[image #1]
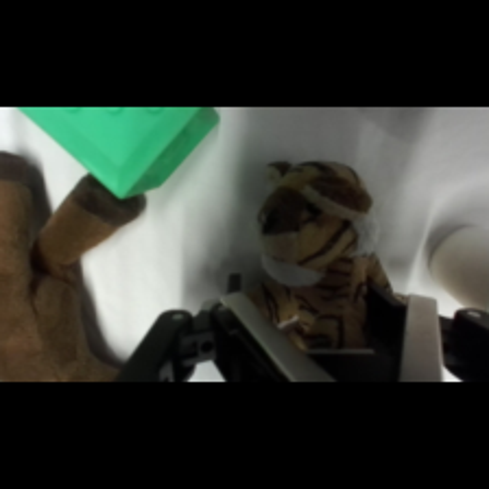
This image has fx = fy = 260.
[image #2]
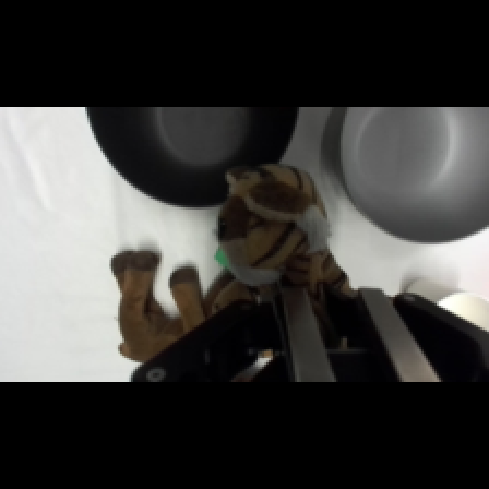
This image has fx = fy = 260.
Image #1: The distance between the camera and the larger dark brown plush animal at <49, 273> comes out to 15.0 centimeters.
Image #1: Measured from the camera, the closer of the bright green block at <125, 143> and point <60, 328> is the bright green block at <125, 143>.
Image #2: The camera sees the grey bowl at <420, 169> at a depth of 28.1 centimeters.
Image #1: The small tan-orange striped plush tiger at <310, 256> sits 10.8 centimeters from the camera.
